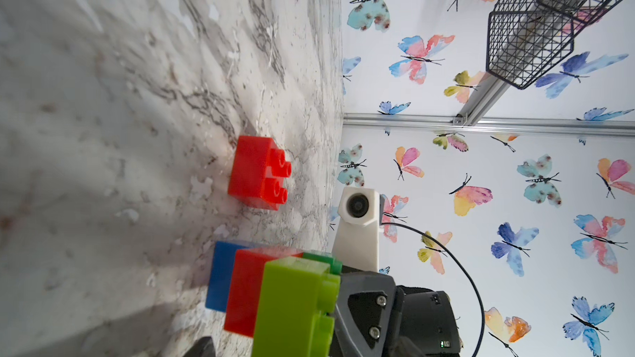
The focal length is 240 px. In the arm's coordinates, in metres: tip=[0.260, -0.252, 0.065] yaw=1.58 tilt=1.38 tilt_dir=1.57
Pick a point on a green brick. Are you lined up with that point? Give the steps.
Green brick: at (300, 288)
Spot straight below the gripper: (186, 324)
Offset right in the image ≈ -0.005 m (measured parallel to the ground, though from here the point appears right of the landing spot)
Offset up in the image ≈ 0.033 m
Image right, in the arm's axes = (cos(yaw), sin(yaw)) = (cos(1.58), sin(1.58)) = (-0.009, 1.000)
Image up, in the arm's axes = (-sin(yaw), cos(yaw)) = (-1.000, -0.009)
Move = offset right · image right + offset up · image up = -0.005 · (-0.009, 1.000) + 0.033 · (-1.000, -0.009) = (-0.033, -0.005) m
New position = tip + move = (0.260, -0.252) + (-0.033, -0.005) = (0.227, -0.257) m
Distance to move = √((-0.033)² + (-0.005)²) = 0.033 m
Lined up (within 0.02 m)? 0.033 ≥ 0.02, so no
